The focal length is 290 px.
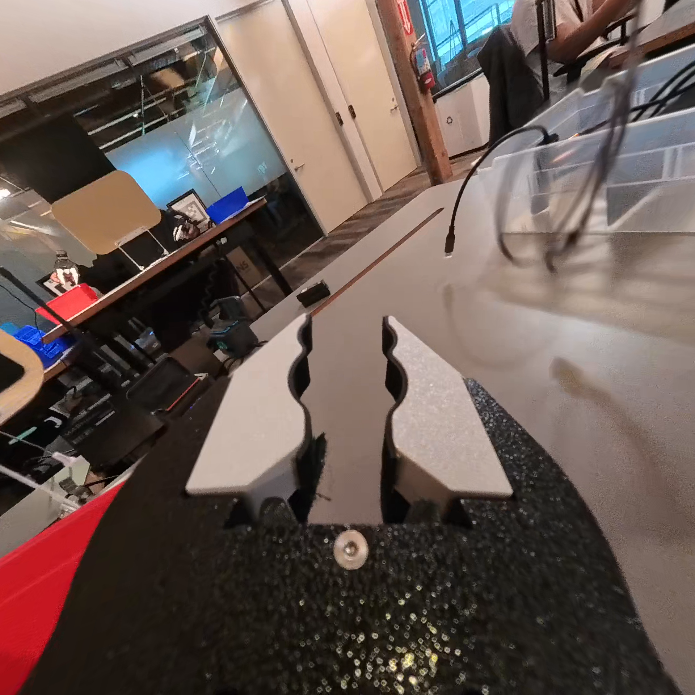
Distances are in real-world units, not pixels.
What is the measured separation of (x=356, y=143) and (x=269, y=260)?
3132 millimetres

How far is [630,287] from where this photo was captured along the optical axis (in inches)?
9.64

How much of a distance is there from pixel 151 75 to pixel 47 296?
2.378 meters

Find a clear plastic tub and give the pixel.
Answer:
(644, 169)

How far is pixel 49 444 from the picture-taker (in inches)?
69.26

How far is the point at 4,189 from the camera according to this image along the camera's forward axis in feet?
3.797

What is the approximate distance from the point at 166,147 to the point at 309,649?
4.164 m

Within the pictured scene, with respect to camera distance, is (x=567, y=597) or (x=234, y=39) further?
(x=234, y=39)

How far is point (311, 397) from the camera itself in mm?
336

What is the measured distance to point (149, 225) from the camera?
4.483 feet

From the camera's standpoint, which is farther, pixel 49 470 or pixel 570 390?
pixel 49 470

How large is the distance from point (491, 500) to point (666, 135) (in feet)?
1.093

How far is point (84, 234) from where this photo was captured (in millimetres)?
1248

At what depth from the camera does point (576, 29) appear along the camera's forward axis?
50.78 inches

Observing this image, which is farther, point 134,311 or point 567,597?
point 134,311

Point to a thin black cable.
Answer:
(450, 240)

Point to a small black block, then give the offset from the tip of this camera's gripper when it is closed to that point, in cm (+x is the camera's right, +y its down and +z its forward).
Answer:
(313, 292), offset (-6.4, -8.6, 38.9)

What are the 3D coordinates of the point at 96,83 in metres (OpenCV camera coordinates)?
(-2.330, -2.454, 2.706)

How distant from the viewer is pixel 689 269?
23.3 centimetres

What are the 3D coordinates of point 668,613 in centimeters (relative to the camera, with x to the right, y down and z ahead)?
(13.0, 10.8, 11.8)
